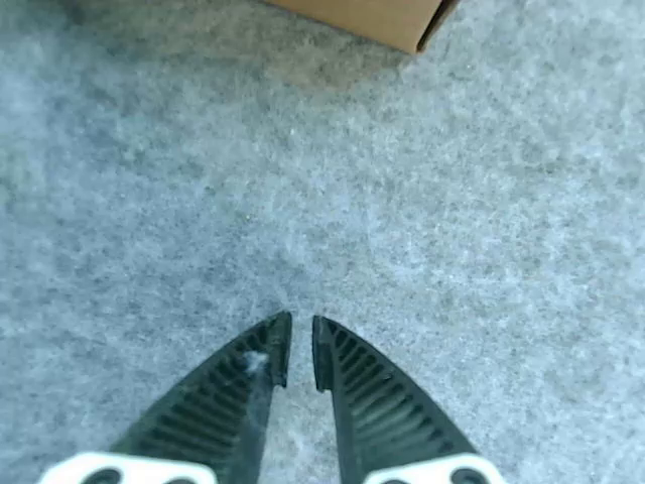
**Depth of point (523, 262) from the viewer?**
Around 143 mm.

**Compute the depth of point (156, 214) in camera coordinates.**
Around 131 mm.

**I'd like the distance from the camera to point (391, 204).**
Point (391, 204) sits about 139 mm away.

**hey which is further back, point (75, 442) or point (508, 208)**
Point (508, 208) is further away.

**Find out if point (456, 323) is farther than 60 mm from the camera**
yes

